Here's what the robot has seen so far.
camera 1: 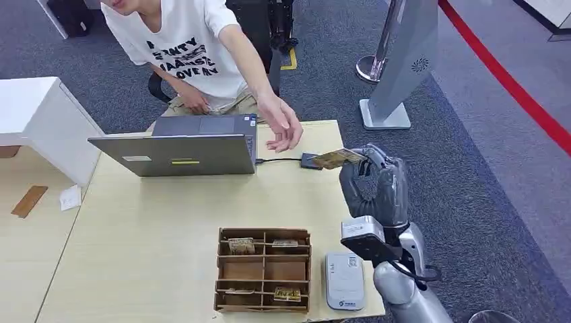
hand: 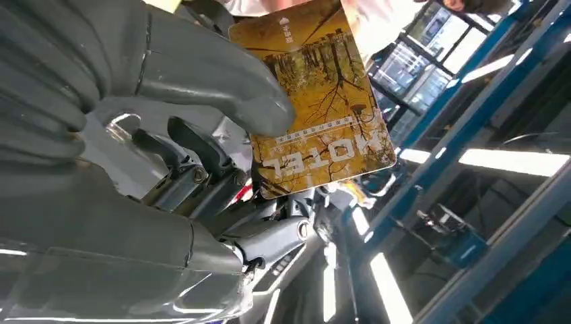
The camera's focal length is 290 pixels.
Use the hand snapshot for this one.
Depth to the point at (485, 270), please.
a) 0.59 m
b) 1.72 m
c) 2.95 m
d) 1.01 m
b

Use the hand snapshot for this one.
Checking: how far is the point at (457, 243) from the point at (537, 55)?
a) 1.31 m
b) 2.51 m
b

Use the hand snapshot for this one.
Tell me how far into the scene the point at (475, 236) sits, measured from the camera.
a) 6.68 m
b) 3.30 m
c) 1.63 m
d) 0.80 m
c

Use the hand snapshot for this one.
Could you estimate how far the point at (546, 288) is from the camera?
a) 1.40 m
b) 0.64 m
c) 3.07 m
a

